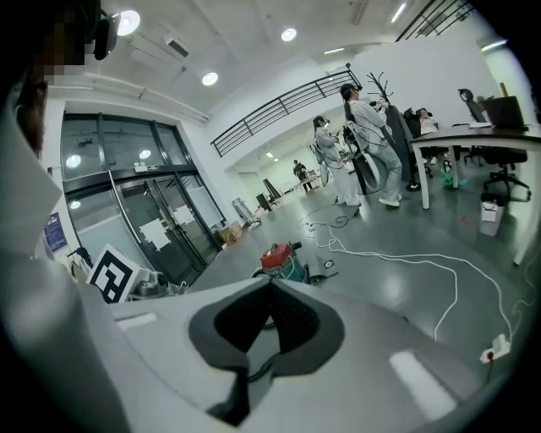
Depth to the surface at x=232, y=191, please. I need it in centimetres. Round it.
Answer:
485 centimetres
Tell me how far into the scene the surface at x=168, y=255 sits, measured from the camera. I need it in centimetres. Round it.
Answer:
205 centimetres
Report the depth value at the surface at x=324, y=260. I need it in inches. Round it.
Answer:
48 inches
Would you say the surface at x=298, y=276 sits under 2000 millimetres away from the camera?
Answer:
yes
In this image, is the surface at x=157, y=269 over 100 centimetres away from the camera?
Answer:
yes
